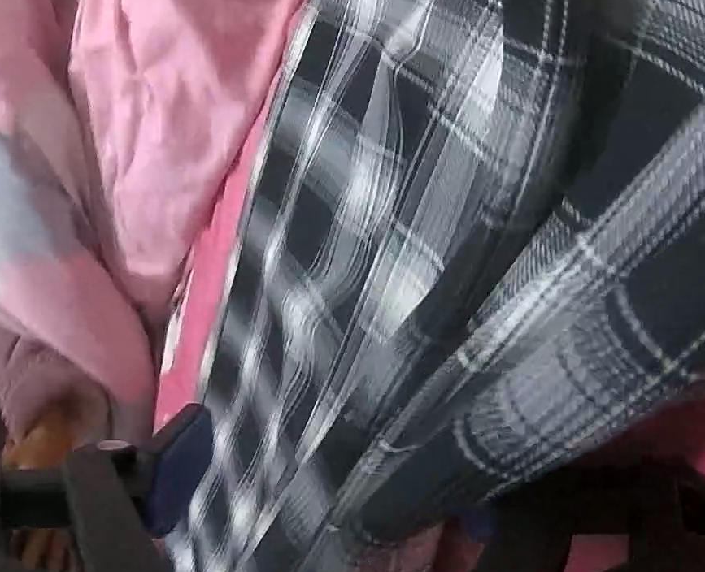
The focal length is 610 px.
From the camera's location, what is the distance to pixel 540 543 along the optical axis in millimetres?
72

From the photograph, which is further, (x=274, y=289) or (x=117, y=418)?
(x=117, y=418)

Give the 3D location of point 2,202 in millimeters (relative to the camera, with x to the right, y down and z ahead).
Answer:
(-329, -80, 501)

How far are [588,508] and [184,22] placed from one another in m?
0.342

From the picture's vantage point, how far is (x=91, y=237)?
0.553 m

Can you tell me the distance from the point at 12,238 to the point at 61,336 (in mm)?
116

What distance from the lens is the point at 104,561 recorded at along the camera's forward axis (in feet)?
0.210

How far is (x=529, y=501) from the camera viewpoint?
0.084 metres

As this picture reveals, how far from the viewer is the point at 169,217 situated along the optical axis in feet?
1.524

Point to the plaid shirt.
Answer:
(594, 142)

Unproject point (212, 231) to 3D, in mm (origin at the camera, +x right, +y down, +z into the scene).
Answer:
(-105, -42, 447)

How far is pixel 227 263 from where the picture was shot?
0.389 metres

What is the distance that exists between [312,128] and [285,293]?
76 mm

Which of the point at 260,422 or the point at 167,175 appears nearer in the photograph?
the point at 260,422

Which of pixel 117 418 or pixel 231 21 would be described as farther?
pixel 117 418

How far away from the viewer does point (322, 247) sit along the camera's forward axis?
24.1 cm

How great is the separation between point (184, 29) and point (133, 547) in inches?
13.11

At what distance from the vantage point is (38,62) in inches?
19.49
